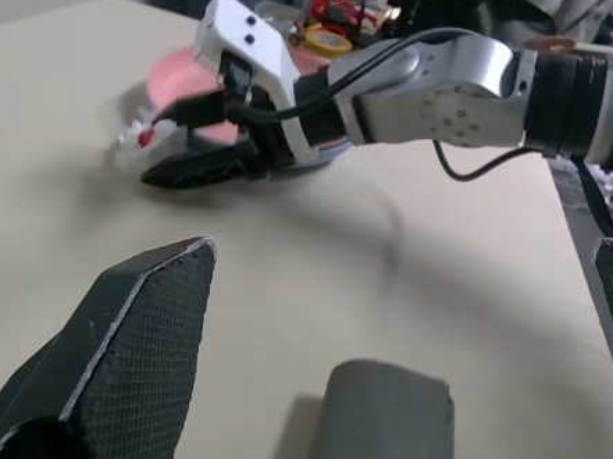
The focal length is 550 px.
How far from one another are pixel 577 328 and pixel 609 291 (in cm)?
29.9

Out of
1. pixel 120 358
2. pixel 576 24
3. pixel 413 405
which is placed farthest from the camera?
pixel 576 24

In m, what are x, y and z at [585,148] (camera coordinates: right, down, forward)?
(0.166, -0.048, 0.309)

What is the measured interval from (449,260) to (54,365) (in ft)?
1.159

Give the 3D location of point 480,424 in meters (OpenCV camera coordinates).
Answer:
(0.088, 0.099, 0.274)

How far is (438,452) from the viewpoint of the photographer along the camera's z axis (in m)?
0.219

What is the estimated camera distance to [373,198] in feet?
1.456

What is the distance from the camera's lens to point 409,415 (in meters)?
0.231

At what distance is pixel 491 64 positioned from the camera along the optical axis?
0.314m

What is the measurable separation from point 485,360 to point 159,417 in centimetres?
27.1

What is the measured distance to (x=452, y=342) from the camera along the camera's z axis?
12.62 inches

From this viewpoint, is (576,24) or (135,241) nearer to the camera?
(135,241)

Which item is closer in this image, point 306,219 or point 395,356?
point 395,356

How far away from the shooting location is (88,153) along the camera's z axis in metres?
0.408

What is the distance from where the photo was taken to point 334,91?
33.3 cm

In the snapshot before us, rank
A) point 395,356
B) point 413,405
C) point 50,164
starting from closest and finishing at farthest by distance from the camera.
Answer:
point 413,405, point 395,356, point 50,164

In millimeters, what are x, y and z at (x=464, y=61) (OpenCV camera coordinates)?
(95, -100, 316)

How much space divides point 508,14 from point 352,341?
98.0 centimetres

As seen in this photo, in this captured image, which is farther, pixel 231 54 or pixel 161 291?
pixel 231 54

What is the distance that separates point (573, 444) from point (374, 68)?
243 mm

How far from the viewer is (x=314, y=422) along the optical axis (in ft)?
0.844

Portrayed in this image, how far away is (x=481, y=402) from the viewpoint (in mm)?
286

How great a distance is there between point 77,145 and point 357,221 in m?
0.214
